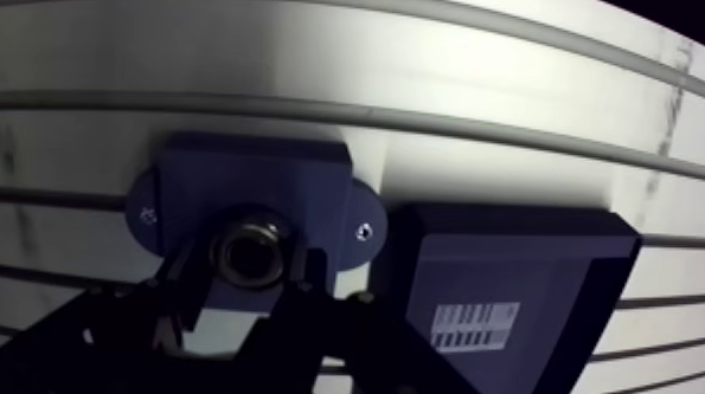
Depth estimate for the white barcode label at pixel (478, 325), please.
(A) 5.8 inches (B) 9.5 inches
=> B
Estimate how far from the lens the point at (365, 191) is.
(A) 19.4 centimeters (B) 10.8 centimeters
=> A
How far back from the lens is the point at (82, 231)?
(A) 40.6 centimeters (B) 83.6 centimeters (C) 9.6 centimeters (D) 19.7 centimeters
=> D
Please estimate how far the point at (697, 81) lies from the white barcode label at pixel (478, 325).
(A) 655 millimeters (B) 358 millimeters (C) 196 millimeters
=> C
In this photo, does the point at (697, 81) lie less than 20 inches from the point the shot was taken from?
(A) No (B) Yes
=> B
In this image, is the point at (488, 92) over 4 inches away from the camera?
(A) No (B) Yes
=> B
